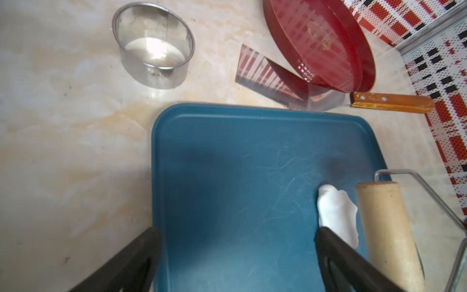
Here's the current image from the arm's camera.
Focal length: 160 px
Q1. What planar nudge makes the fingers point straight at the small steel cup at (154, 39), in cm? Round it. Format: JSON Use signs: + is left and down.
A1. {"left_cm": 10, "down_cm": -10}

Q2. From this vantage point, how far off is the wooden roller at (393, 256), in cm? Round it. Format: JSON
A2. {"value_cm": 16}

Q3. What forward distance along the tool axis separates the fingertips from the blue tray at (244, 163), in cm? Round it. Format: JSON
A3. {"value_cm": 10}

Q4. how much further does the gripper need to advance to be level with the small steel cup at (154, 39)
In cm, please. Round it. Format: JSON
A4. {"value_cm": 16}

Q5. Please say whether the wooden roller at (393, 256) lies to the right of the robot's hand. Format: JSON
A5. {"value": true}

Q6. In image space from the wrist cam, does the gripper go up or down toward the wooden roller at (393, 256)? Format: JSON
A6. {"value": "down"}

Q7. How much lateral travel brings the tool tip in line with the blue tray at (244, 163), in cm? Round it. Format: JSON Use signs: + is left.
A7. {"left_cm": -1}

